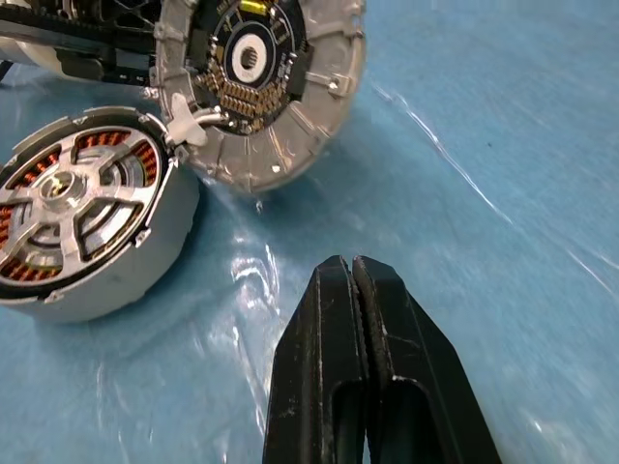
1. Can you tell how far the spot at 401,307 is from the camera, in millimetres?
72 millimetres
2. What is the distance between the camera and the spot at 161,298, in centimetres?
16.4 centimetres
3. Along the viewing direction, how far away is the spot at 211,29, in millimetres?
140 millimetres
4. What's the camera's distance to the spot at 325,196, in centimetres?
17.5 centimetres
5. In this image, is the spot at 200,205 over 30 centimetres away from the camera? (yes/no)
no
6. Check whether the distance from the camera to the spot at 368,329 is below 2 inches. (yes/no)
no
